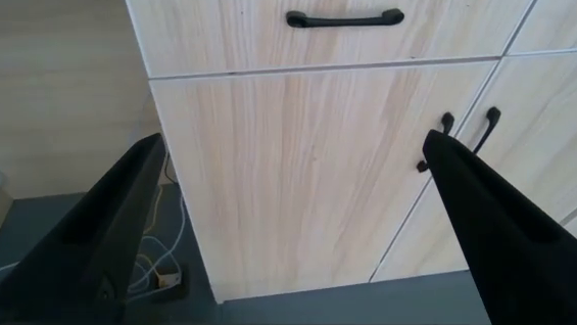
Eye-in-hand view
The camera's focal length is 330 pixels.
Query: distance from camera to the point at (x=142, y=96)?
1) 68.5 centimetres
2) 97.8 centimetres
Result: 2)
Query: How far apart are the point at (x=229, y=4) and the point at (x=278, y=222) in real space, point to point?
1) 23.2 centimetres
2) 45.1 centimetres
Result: 2)
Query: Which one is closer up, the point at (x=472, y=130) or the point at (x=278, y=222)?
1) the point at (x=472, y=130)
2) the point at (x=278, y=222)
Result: 1)
